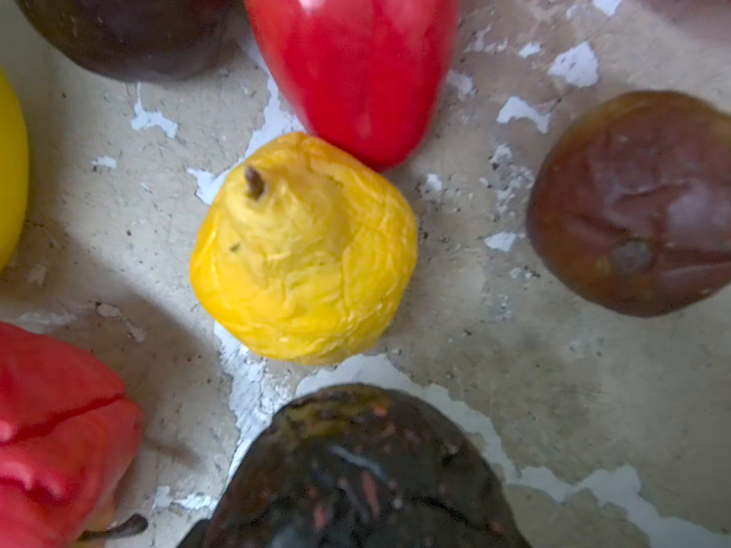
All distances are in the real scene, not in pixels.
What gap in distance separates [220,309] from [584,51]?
5.38 inches

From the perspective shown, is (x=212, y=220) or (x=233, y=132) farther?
(x=233, y=132)

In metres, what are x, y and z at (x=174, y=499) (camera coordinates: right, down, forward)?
(-0.059, 0.065, 0.134)

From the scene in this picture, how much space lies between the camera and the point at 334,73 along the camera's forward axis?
0.378ft

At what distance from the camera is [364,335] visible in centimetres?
10.9

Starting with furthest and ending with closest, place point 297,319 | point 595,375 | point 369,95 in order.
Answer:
1. point 595,375
2. point 369,95
3. point 297,319

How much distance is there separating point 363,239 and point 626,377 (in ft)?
0.315

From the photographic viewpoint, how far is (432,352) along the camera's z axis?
0.140 m

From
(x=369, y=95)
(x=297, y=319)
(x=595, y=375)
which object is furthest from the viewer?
(x=595, y=375)

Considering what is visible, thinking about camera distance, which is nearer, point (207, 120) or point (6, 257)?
point (6, 257)

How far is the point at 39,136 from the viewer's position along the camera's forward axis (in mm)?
146

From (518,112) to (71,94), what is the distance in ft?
0.481

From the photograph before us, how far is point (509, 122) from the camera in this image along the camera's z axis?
0.148m

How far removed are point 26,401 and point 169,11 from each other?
9.0 cm

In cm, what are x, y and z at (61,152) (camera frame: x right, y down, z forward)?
(-10.0, -3.7, 14.5)

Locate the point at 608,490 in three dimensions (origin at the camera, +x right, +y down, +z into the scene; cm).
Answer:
(7.2, 6.0, 13.6)

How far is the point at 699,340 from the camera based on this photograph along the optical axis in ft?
0.462

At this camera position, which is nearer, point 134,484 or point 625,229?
point 625,229

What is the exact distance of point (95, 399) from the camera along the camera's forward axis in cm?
10.5

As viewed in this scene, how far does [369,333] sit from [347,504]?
0.048m

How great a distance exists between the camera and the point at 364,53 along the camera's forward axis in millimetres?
113

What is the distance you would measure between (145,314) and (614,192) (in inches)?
5.25

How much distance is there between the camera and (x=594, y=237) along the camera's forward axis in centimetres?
10.9
